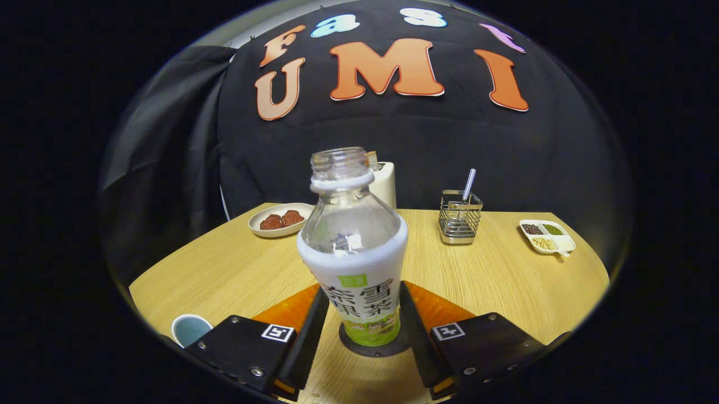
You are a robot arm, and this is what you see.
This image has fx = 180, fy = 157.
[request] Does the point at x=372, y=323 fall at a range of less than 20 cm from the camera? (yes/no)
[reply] yes
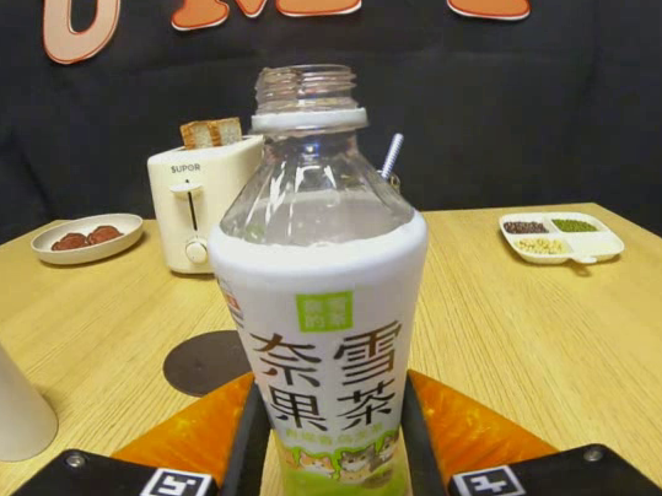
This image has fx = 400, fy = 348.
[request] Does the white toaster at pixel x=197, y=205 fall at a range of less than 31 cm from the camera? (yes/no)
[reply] no
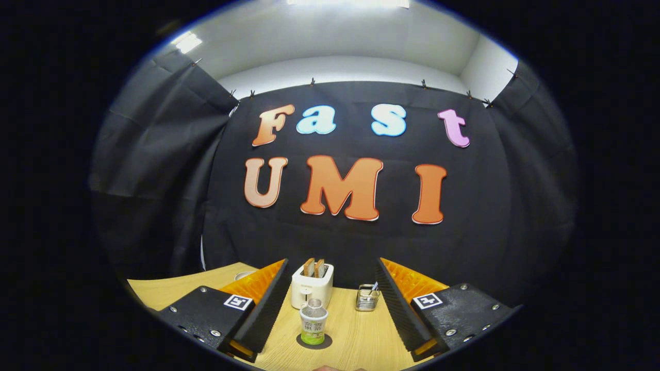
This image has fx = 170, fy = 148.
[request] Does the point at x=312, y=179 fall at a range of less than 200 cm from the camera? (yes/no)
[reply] yes
